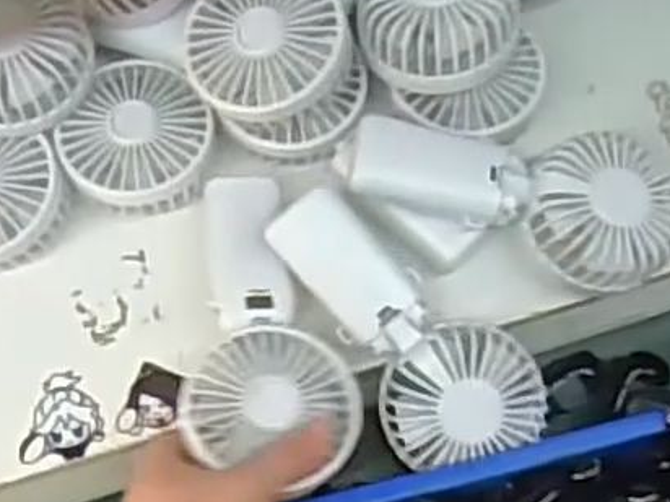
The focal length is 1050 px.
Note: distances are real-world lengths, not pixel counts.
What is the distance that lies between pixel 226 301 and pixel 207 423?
0.243 feet

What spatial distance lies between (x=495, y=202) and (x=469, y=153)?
30mm

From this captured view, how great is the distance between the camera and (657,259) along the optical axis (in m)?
0.560

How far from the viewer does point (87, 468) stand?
1.851 ft

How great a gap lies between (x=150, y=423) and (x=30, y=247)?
11.8 centimetres

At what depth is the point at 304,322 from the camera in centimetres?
56.6

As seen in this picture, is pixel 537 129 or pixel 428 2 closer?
pixel 428 2

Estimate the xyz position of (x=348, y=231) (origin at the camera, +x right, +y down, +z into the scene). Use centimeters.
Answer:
(0.7, -1.0, 55.0)

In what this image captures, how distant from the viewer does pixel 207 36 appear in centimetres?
56.1

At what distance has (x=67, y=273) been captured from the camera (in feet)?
1.975

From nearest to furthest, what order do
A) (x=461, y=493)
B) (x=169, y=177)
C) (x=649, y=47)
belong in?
(x=461, y=493) → (x=169, y=177) → (x=649, y=47)

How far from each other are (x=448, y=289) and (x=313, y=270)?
0.121 m

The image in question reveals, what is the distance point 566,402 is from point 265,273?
18.8 centimetres

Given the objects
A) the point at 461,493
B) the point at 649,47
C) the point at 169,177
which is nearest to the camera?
the point at 461,493

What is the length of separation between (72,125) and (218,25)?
0.102 meters

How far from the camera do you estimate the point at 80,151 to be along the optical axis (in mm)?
581

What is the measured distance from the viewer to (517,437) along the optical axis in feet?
1.804

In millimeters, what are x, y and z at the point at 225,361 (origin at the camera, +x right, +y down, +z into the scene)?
(-55, 56, 531)

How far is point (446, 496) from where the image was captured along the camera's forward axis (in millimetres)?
525

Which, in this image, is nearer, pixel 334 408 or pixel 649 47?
pixel 334 408

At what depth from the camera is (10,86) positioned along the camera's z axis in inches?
21.86

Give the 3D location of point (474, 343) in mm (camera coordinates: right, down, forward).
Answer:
(72, 48, 549)
